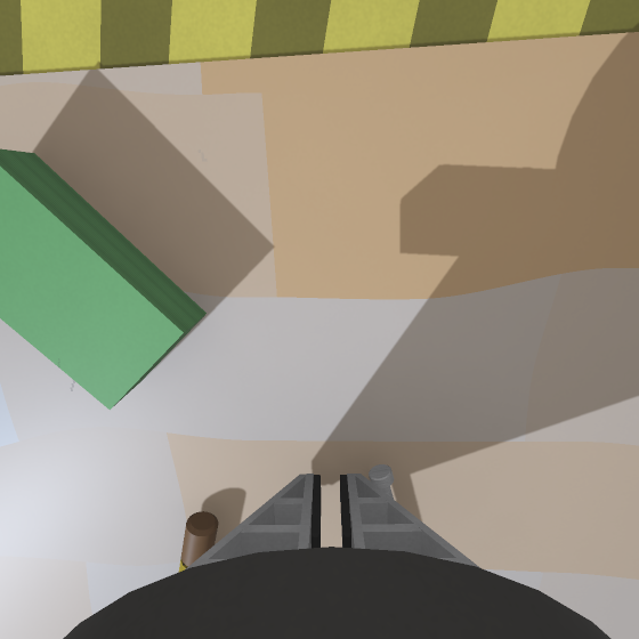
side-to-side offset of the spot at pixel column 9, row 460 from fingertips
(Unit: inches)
3.4 inches left

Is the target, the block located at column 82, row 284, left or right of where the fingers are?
Left

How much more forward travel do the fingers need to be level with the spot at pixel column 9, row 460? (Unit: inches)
Approximately 0.3 inches

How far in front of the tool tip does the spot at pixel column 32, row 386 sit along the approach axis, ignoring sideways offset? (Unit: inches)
Approximately 0.2 inches

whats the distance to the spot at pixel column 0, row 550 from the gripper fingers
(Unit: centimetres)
Approximately 10.0 centimetres

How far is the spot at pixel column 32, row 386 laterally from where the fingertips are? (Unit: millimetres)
74 millimetres left

